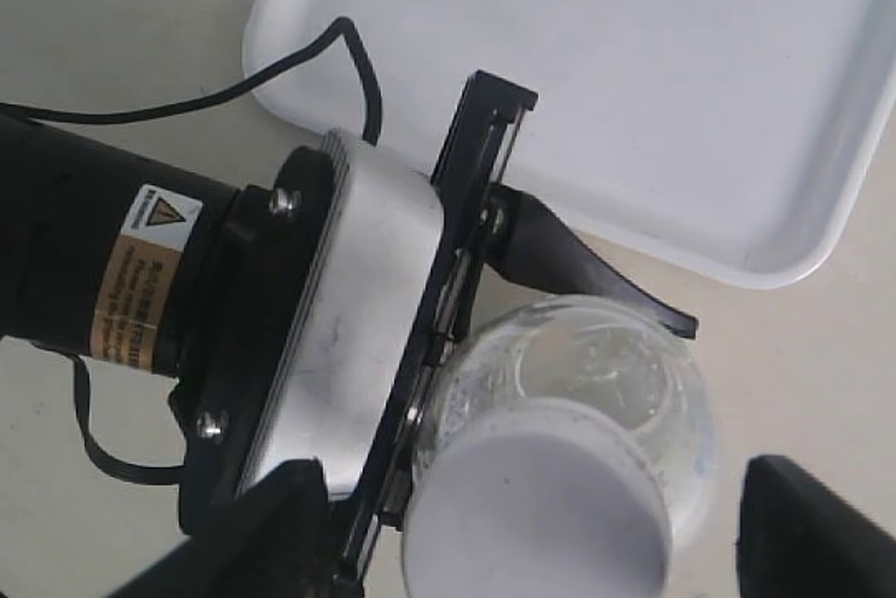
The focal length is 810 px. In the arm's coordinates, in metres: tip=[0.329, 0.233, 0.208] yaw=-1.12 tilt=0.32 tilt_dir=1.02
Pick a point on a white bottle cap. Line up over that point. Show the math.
White bottle cap: pixel (535, 550)
Where the gripper would land: (538, 522)
Gap right in the image ≈ 0.001 m
Gap up in the image ≈ -0.003 m
Image right, in the arm's axes = (cos(yaw), sin(yaw)) = (cos(-1.12), sin(-1.12)) = (0.436, -0.900)
Image up, in the arm's axes = (-sin(yaw), cos(yaw)) = (0.900, 0.436)
Move = gap right × image right + gap up × image up = 0.001 × (0.436, -0.900) + (-0.003) × (0.900, 0.436) = (-0.002, -0.002) m
Goal = tip + move = (0.329, 0.233) + (-0.002, -0.002) = (0.327, 0.231) m
Length of the move = √((-0.002)² + (-0.002)²) = 0.003 m
Lined up before the move (within 0.02 m)? 0.003 < 0.02, so yes
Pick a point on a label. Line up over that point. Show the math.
Label: pixel (159, 222)
Where the gripper would land: (538, 522)
Gap right in the image ≈ -0.107 m
Gap up in the image ≈ 0.042 m
Image right, in the arm's axes = (cos(yaw), sin(yaw)) = (cos(-1.12), sin(-1.12)) = (0.436, -0.900)
Image up, in the arm's axes = (-sin(yaw), cos(yaw)) = (0.900, 0.436)
Move = gap right × image right + gap up × image up = -0.107 × (0.436, -0.900) + 0.042 × (0.900, 0.436) = (-0.009, 0.115) m
Goal = tip + move = (0.329, 0.233) + (-0.009, 0.115) = (0.320, 0.348) m
Length of the move = √((-0.009)² + 0.115²) = 0.115 m
Lined up before the move (within 0.02 m)? 0.115 ≥ 0.02, so no
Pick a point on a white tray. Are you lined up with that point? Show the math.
White tray: pixel (716, 67)
Where the gripper would land: (538, 522)
Gap right in the image ≈ 0.037 m
Gap up in the image ≈ 0.109 m
Image right, in the arm's axes = (cos(yaw), sin(yaw)) = (cos(-1.12), sin(-1.12)) = (0.436, -0.900)
Image up, in the arm's axes = (-sin(yaw), cos(yaw)) = (0.900, 0.436)
Move = gap right × image right + gap up × image up = 0.037 × (0.436, -0.900) + 0.109 × (0.900, 0.436) = (0.114, 0.014) m
Goal = tip + move = (0.329, 0.233) + (0.114, 0.014) = (0.443, 0.247) m
Length of the move = √(0.114² + 0.014²) = 0.115 m
Lined up (within 0.02 m)? 0.115 ≥ 0.02, so no
